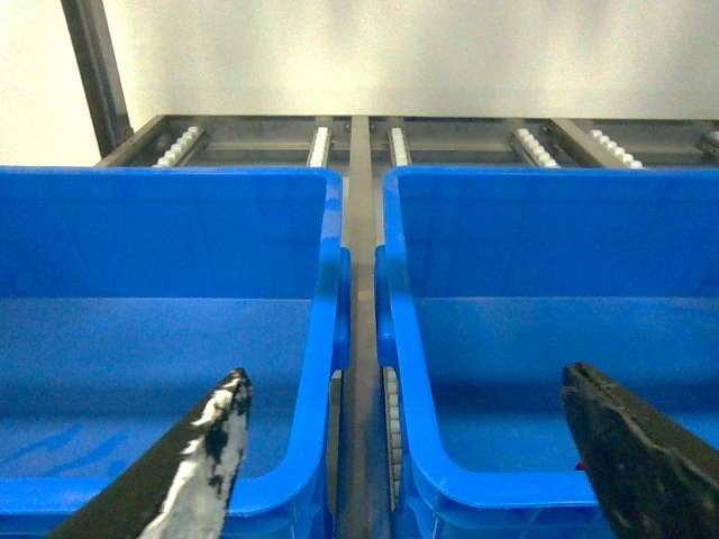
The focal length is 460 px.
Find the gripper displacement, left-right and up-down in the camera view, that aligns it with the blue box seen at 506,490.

right 4.6cm; down 9.3cm

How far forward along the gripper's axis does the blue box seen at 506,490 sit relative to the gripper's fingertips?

approximately 3.8cm

